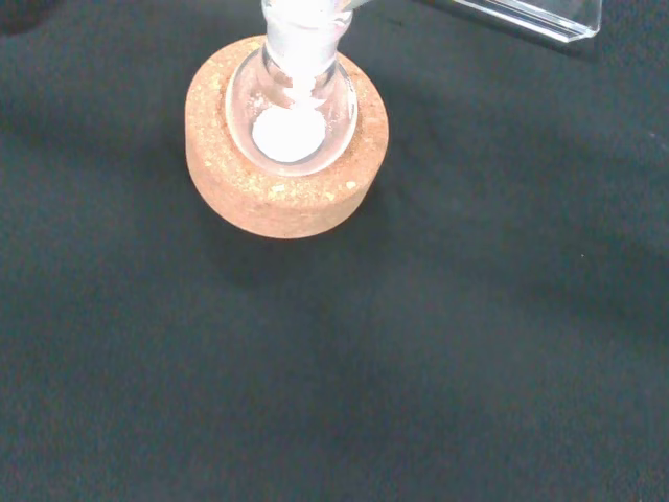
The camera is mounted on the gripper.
Prompt: how far away is point column 360, row 390 from the camera in this shot
Reply in plain English.
Response: Its depth is about 9.5 in.

Prompt: Point column 621, row 403 and point column 47, row 331: which of them is farther from the lens? Reply in plain English.
Response: Point column 621, row 403 is the farther one.

Prompt: I'd like the distance from the camera to point column 526, row 410. Reply in plain English.
Response: Roughly 10.0 in.

Prompt: At what distance from the camera does the little white powder at column 290, row 135 appear? Reply in plain English.
Response: Around 9.3 in.

Prompt: Distance of point column 153, row 443 from camera < 20 in? True or false?
Response: true

Prompt: Next, the distance between the little white powder at column 290, row 135 and point column 360, row 390. Reply in plain English.
Response: Looks like 3.9 in.

Prompt: Camera-to-point column 70, row 334 range? Reply in plain English.
Response: Looks like 9.0 in.

